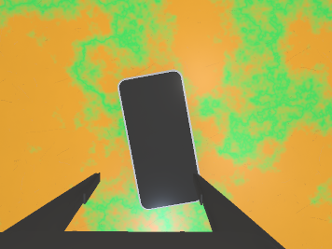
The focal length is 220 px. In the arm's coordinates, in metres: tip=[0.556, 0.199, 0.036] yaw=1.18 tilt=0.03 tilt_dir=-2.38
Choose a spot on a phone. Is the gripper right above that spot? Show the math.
Phone: at (159, 138)
Going straight down, the gripper lands at: (153, 147)
Gap right in the picture ≈ 0.007 m
Gap up in the picture ≈ 0.010 m
Picture right, in the arm's axes = (cos(yaw), sin(yaw)) = (cos(1.18), sin(1.18)) = (0.381, 0.925)
Picture up, in the arm's axes = (-sin(yaw), cos(yaw)) = (-0.925, 0.381)
Move = gap right × picture right + gap up × picture up = 0.007 × (0.381, 0.925) + 0.010 × (-0.925, 0.381) = (-0.007, 0.010) m
Goal = tip + move = (0.556, 0.199) + (-0.007, 0.010) = (0.549, 0.209) m
Distance to move = √((-0.007)² + 0.010²) = 0.012 m
Lined up (within 0.02 m)? 0.012 < 0.02, so yes
